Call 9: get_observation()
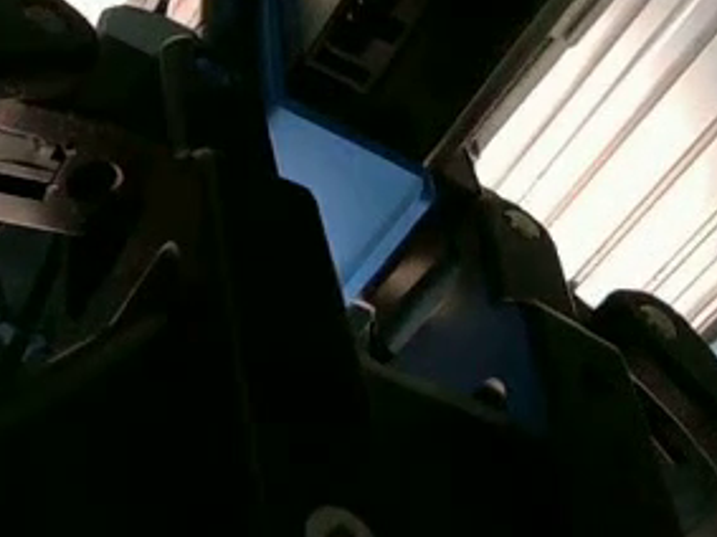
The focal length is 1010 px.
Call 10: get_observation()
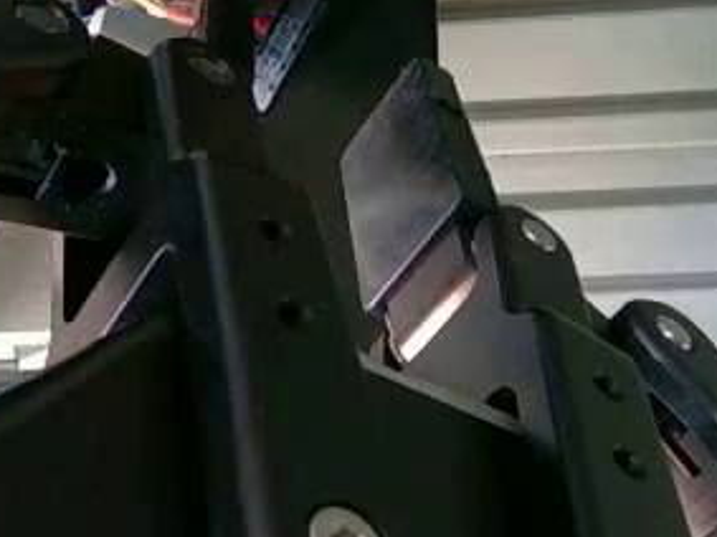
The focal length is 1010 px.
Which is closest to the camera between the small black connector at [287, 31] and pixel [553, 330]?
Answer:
Between the small black connector at [287, 31] and pixel [553, 330], the lens is nearest to pixel [553, 330].
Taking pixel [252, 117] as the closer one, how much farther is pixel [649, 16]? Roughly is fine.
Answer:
Pixel [649, 16] sits deeper in the scene than pixel [252, 117], by 24 cm.
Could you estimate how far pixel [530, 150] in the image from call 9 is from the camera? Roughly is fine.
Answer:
The range from the camera to pixel [530, 150] in the image from call 9 is 56 cm.
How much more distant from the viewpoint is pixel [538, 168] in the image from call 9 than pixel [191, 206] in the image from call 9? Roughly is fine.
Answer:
The camera's distance to pixel [538, 168] in the image from call 9 is greater than its distance to pixel [191, 206] in the image from call 9 by 48 cm.
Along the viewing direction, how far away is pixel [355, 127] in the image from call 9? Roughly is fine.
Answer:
Pixel [355, 127] in the image from call 9 sits 14 cm from the camera.
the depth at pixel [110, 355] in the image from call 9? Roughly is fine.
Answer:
Seen from the camera, pixel [110, 355] in the image from call 9 lies at a depth of 8 cm.
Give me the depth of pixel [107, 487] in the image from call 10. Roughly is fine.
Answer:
Looking through the camera, pixel [107, 487] in the image from call 10 is about 7 cm away.
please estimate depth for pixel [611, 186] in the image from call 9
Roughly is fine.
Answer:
Pixel [611, 186] in the image from call 9 lies at roughly 58 cm from the camera.
